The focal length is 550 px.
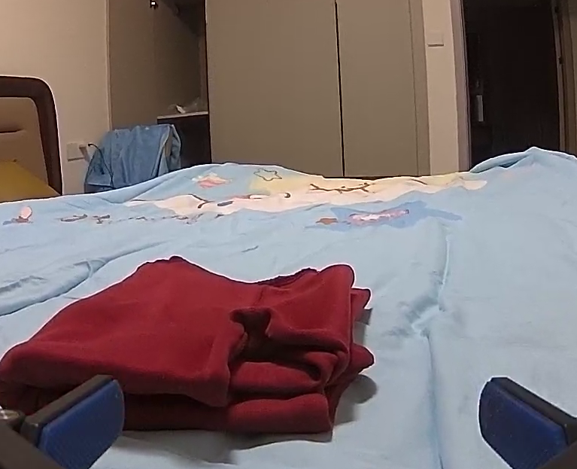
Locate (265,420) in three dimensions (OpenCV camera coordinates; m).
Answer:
(-0.013, 0.102, 0.297)

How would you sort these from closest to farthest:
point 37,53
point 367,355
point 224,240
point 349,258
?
point 367,355
point 349,258
point 224,240
point 37,53

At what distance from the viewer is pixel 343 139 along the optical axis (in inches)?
122.81

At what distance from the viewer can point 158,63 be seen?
3590mm

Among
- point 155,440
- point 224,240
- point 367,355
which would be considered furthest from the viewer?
point 224,240

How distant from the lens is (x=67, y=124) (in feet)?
9.40

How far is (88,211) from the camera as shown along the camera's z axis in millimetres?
1346

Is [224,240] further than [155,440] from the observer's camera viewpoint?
Yes

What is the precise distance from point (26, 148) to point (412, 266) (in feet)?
6.99

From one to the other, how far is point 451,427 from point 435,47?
290.8 centimetres

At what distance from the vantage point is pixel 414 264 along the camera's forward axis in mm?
649

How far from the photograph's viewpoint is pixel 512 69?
4044mm

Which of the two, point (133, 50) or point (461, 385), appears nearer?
point (461, 385)

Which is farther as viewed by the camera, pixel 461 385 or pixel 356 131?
pixel 356 131

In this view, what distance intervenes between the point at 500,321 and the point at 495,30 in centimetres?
419.1

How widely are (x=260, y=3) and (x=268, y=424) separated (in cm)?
322.1

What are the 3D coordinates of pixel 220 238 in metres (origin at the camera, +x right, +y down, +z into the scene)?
(-0.111, 0.006, 0.908)

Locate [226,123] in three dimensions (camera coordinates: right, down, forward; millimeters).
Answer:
(-377, -670, 3333)

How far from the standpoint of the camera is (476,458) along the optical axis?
0.838 ft

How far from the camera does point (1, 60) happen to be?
7.825 feet

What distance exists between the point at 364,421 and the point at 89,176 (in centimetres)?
298.4

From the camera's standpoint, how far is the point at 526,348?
38.9 centimetres

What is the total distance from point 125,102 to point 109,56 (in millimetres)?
306
